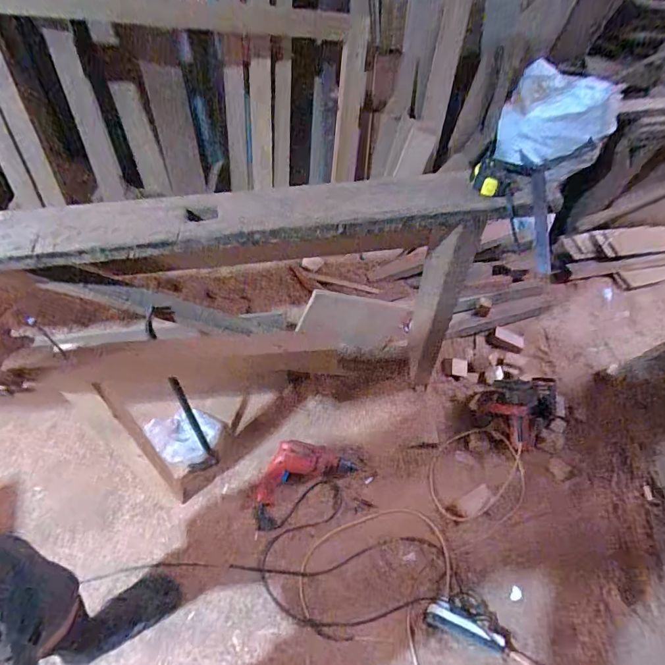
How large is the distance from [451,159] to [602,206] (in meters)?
0.703

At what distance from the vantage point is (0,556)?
2.057 feet

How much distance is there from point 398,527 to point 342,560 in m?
0.189

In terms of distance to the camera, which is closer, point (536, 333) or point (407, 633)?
point (407, 633)

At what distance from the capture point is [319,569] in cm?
123.5

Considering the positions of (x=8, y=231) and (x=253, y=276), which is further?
(x=253, y=276)

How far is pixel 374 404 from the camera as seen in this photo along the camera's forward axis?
138.4 cm

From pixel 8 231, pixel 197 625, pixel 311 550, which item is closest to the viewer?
pixel 8 231

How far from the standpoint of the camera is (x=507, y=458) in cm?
139.6

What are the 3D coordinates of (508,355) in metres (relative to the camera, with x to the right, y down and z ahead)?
(0.647, 0.086, 1.629)

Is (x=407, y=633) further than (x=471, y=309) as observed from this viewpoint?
No

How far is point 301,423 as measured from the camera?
4.593 ft

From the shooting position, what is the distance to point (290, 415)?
1.395 m

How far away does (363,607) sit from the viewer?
3.958ft

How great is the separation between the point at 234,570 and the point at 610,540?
42.89 inches

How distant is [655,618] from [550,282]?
1143 millimetres

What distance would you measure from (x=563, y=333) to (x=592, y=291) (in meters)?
0.232

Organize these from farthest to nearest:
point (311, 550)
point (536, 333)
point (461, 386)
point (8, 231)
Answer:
point (536, 333), point (461, 386), point (311, 550), point (8, 231)

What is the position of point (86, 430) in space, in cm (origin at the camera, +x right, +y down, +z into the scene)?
(-70.8, 28.4, 127.7)

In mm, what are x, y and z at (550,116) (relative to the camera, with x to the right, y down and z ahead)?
(615, -610, 1254)

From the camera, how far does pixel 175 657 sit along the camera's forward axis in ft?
3.525

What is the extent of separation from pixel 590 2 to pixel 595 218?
2.565 ft

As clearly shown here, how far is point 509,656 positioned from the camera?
3.744 ft
